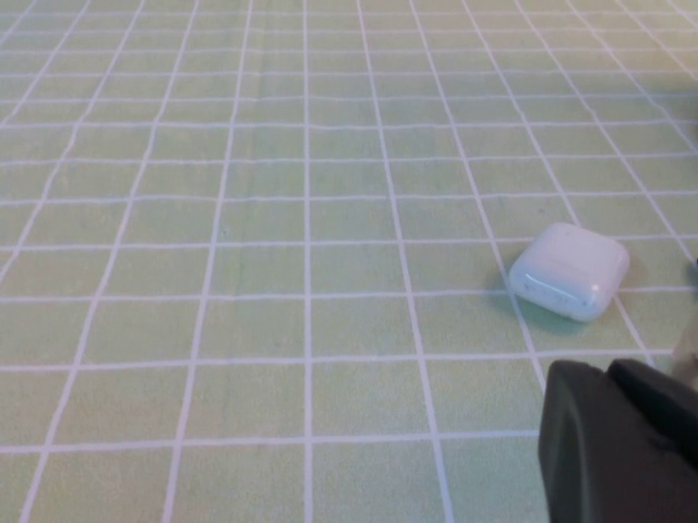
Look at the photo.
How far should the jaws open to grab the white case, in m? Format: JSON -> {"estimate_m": 0.043}
